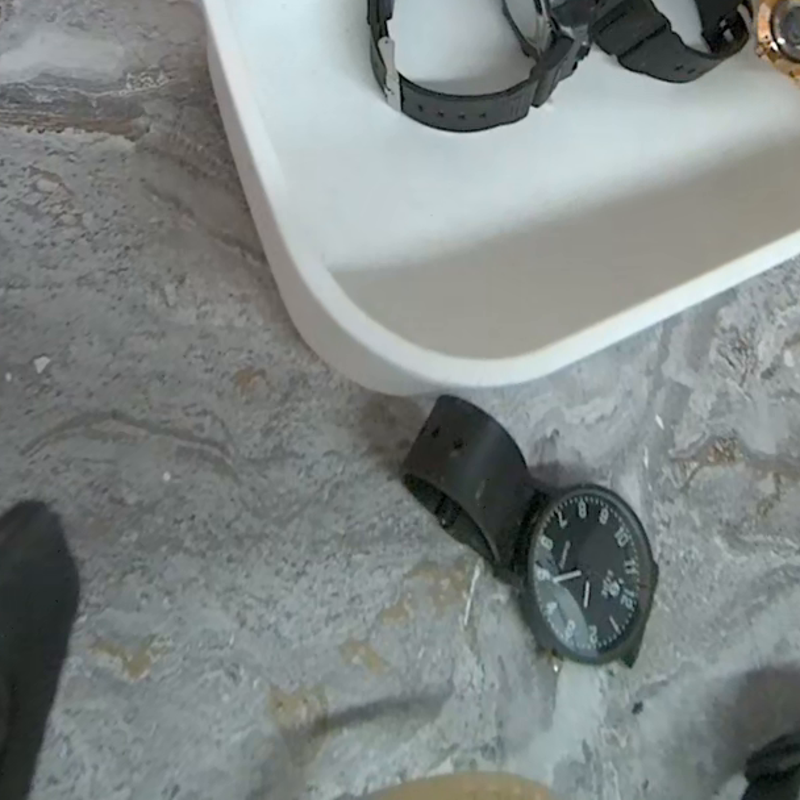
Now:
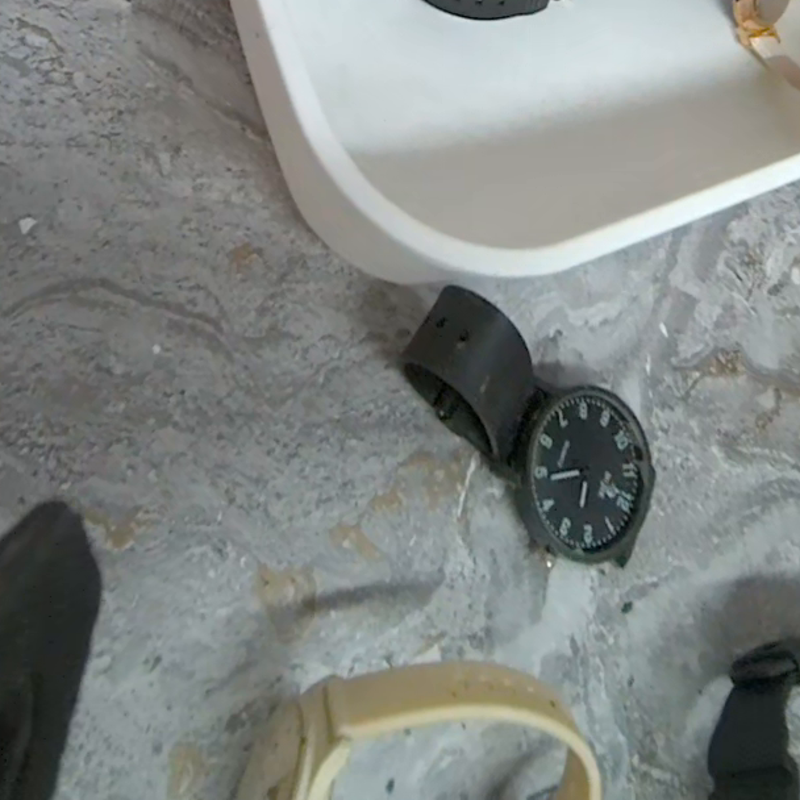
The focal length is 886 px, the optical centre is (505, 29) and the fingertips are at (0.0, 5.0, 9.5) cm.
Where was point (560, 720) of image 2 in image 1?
out of view
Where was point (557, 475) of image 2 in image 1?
[559, 577]
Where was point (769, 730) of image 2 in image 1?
out of view
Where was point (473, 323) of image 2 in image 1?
[466, 430]
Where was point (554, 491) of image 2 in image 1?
[557, 593]
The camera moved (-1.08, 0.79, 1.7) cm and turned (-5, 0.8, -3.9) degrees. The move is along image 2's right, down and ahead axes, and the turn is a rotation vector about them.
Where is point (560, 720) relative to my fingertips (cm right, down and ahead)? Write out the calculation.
Same point in image 1: out of view, so can't triangulate
Depth ≈ 18.6 cm
Right of the camera ≈ 1.2 cm
Down from the camera ≈ 13.6 cm
Offset = (right, down, depth) − fingertips = (1.2, 13.6, 18.6) − (0.0, 5.0, 9.5) = (1.2, 8.6, 9.1) cm
Between the fingers? no
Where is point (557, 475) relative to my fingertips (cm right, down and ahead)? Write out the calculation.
Same point in image 1: (559, 577)
Lens distortion: small, but non-square pixels can throw off triangulation
Depth ≈ 22.9 cm
Right of the camera ≈ 1.3 cm
Down from the camera ≈ 10.8 cm
Offset = (right, down, depth) − fingertips = (1.3, 10.8, 22.9) − (0.0, 5.0, 9.5) = (1.3, 5.8, 13.4) cm
Between the fingers? no
